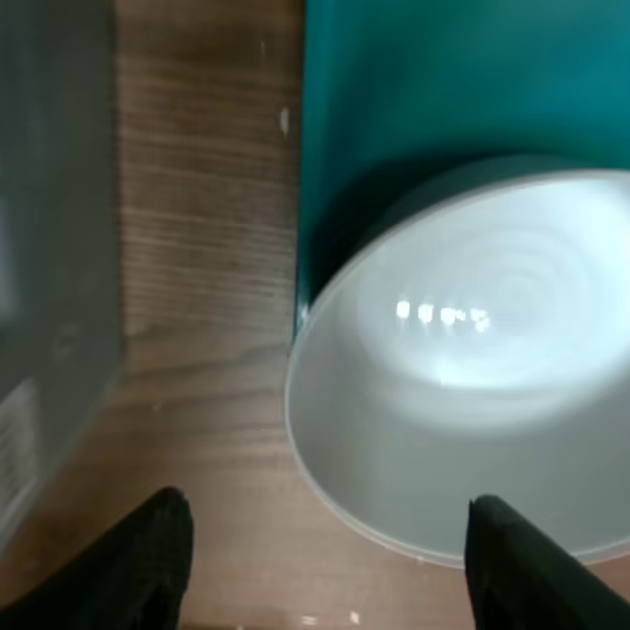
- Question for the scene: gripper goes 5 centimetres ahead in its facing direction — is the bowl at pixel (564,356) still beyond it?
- yep
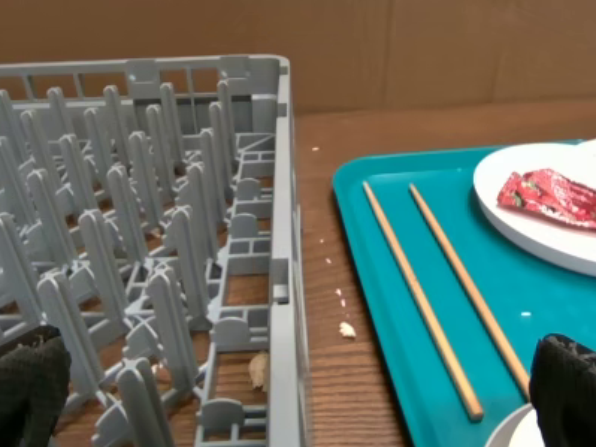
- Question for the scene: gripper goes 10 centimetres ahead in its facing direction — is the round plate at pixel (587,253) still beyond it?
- yep
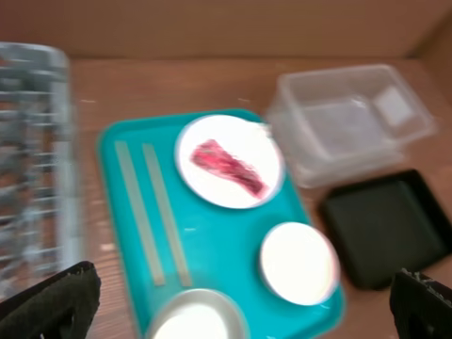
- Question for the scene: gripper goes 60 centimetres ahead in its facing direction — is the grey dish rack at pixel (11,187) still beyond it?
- nope
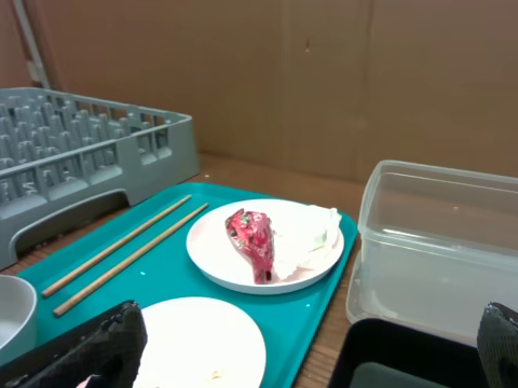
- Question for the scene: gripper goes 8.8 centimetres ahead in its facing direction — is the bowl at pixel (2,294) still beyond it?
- yep
